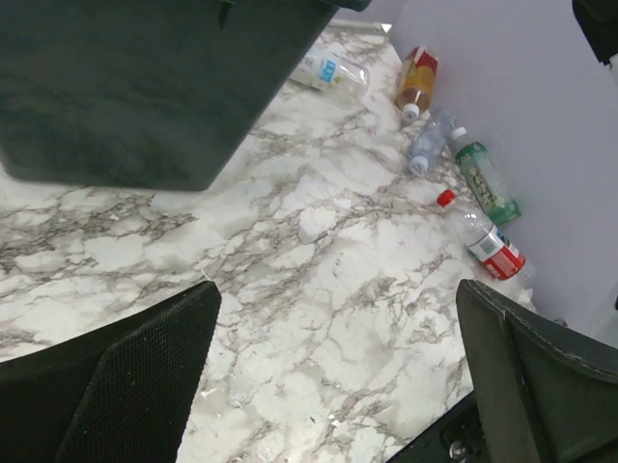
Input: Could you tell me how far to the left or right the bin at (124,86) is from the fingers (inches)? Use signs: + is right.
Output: -6.9
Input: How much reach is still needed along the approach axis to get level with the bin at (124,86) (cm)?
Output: 22.1
